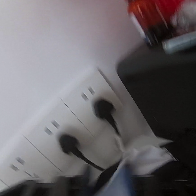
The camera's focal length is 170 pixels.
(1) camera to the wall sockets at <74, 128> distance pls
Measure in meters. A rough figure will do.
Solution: 0.29
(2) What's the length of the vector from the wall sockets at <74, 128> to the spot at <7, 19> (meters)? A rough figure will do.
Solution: 0.23
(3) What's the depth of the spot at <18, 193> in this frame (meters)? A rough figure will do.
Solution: 0.07
